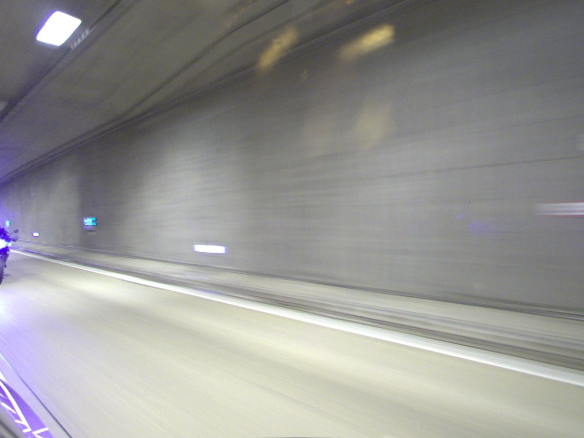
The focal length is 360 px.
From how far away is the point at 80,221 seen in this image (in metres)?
17.3

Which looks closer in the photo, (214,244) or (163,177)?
(214,244)

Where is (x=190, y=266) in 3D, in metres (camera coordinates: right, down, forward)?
(-2.95, 1.35, 10.67)

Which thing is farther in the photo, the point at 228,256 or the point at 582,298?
the point at 228,256

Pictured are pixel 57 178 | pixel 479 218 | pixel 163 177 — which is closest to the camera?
pixel 479 218

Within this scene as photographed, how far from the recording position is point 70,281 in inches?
393

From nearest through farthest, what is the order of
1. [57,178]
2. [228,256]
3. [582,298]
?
[582,298] → [228,256] → [57,178]

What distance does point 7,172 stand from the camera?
84.6ft

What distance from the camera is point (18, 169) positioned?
24146mm

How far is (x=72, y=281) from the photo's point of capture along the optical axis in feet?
32.6

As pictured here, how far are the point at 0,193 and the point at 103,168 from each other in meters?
26.6

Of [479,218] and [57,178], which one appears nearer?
[479,218]

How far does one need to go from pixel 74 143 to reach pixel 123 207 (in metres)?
5.32

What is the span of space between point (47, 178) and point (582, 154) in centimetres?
2438

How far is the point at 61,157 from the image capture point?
18.5 m

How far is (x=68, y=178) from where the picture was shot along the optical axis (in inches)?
721

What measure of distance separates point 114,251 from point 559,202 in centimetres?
1454

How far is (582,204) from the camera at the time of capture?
4485mm

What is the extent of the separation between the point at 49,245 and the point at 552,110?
24.4m

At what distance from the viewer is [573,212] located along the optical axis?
452 centimetres

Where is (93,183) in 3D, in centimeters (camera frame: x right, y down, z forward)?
(-853, -149, 1590)

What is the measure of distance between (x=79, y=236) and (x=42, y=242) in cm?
714

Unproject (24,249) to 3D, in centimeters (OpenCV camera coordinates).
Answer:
(-1617, 177, 2241)
